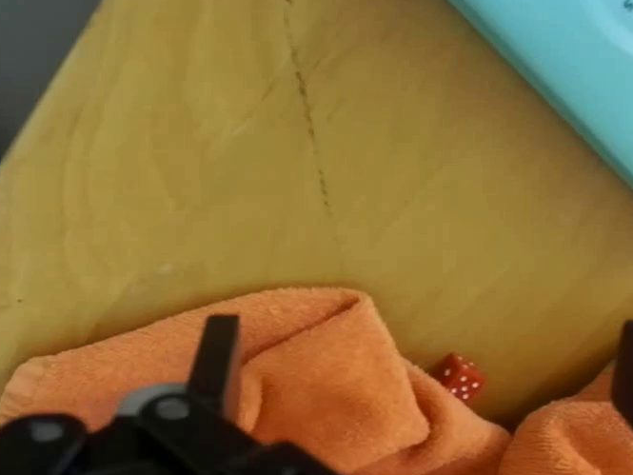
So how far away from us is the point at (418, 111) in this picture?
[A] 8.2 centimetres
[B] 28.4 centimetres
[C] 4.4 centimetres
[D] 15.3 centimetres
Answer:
[B]
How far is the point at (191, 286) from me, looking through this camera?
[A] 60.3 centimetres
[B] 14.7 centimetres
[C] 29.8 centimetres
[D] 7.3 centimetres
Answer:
[C]
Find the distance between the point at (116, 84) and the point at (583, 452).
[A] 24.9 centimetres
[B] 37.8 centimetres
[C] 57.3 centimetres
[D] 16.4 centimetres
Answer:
[A]
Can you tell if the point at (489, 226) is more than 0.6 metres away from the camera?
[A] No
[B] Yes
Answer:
[A]
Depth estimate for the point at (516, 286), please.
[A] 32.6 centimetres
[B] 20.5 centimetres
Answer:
[A]
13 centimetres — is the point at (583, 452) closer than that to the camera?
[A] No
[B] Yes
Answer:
[A]
